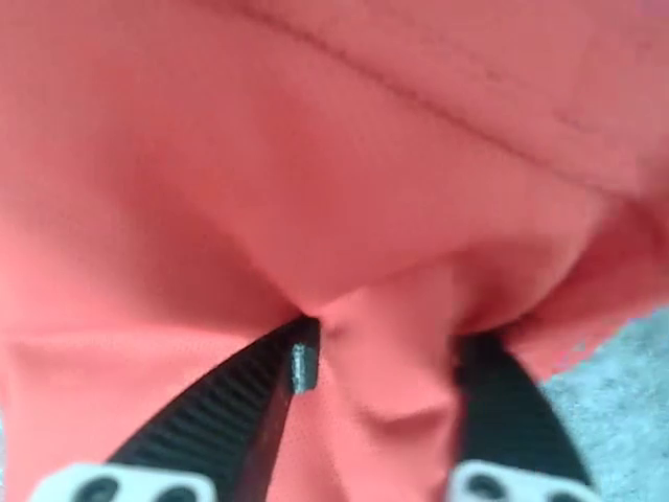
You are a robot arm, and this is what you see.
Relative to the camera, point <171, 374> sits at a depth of 146 millimetres.
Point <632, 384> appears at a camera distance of 133 millimetres.
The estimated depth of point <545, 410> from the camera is 94 millimetres.
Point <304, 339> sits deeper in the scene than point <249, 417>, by 29 millimetres.
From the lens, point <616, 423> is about 141 millimetres away.
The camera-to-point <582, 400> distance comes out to 134 millimetres.
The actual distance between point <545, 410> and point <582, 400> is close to 49 millimetres.
